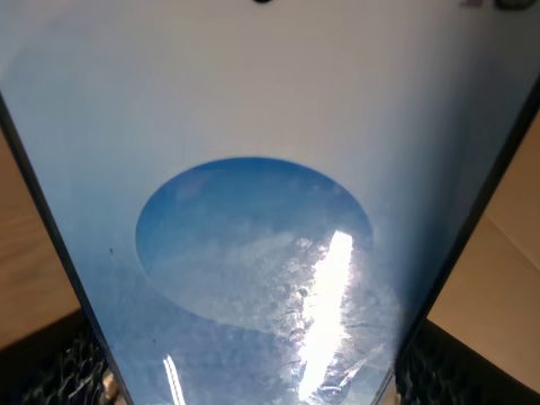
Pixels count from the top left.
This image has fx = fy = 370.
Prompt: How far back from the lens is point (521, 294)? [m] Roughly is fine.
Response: about 0.83 meters

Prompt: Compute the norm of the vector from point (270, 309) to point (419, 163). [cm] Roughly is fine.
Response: about 4 centimeters

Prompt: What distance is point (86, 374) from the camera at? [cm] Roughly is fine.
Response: about 9 centimeters

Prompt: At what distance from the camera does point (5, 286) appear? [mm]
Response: about 219 millimeters

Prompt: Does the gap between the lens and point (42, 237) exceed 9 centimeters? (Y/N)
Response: Y

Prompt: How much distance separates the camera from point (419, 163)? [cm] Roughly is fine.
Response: about 6 centimeters

